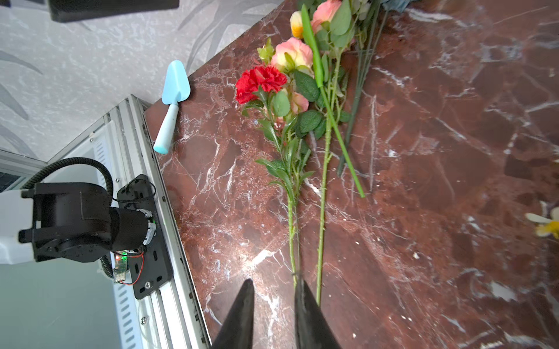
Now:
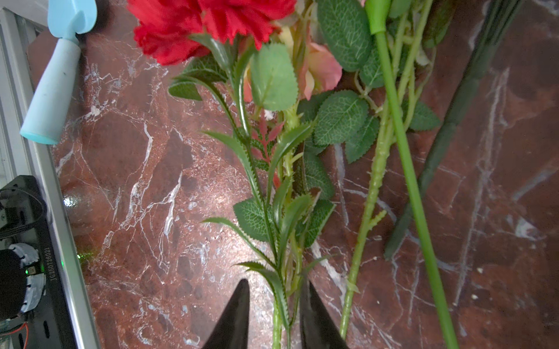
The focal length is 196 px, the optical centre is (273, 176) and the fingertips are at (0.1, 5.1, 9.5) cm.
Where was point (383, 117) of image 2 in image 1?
[327, 117]
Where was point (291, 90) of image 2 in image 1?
[287, 107]
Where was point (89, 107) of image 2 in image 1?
[182, 135]
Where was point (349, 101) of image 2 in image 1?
[313, 113]
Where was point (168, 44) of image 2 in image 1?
[245, 95]
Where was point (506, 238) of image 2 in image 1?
[386, 158]
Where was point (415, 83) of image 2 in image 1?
[338, 103]
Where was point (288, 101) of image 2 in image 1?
[286, 111]
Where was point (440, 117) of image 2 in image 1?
[352, 115]
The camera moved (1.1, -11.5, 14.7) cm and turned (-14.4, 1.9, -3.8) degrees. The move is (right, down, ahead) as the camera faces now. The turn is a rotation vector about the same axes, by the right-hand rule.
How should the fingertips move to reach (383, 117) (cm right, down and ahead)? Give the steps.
Same point in image 1: (327, 117)
Lens distortion: small, but non-square pixels can throw off triangulation
Depth by eye: about 12.2 cm
Right of the camera: about 6.9 cm
Down from the camera: about -3.4 cm
Offset = (right, down, depth) - fingertips = (6.9, -3.4, 12.2) - (0.1, 5.1, 9.5) = (6.8, -8.5, 2.7) cm
Is that point where the fingertips would close? no
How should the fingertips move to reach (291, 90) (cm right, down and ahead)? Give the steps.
Same point in image 1: (287, 107)
Lens distortion: small, but non-square pixels can throw off triangulation
Depth by eye: about 9.6 cm
Right of the camera: about 0.9 cm
Down from the camera: about -3.9 cm
Offset = (right, down, depth) - fingertips = (0.9, -3.9, 9.6) - (0.1, 5.1, 9.5) = (0.8, -9.0, 0.1) cm
Is that point where the fingertips would close? no
